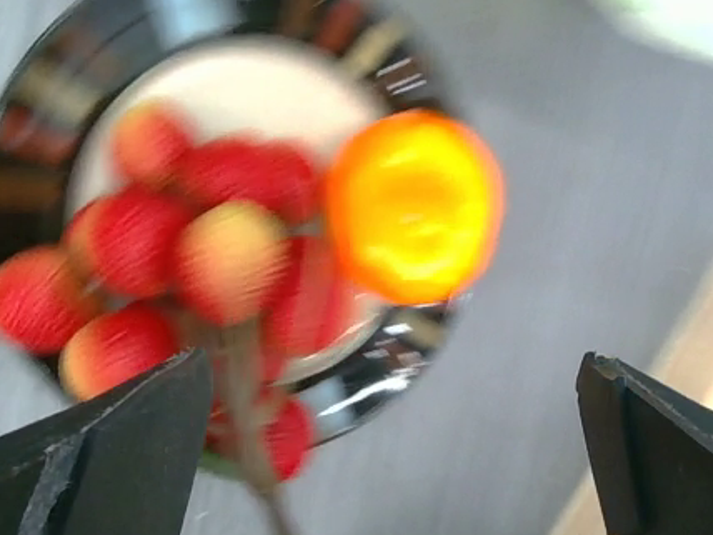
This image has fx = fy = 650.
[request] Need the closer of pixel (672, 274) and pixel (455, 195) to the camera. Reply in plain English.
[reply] It's pixel (455, 195).
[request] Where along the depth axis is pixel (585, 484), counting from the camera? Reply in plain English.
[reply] Maybe 44.4 centimetres.
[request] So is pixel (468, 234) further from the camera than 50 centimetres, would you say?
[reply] no
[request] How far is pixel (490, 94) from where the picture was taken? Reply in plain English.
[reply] About 36.4 centimetres from the camera.
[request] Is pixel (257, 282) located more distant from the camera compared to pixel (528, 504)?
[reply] no
